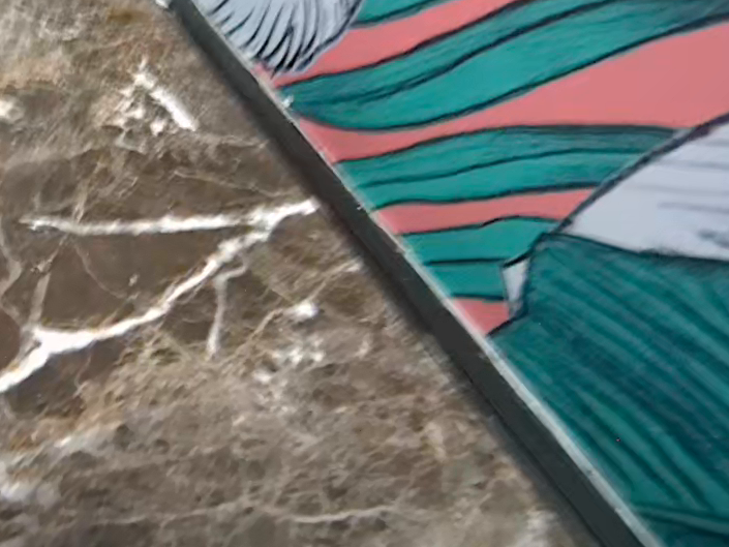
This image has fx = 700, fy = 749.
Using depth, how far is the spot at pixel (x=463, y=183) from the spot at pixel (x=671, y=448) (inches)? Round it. 5 in.
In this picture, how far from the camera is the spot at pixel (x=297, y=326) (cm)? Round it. 25 cm.
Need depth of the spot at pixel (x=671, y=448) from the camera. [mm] 316 mm.
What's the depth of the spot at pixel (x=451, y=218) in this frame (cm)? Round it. 36 cm.
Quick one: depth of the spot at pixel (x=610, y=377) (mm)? 326 mm.
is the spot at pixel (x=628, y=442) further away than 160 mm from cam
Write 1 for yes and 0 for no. 1
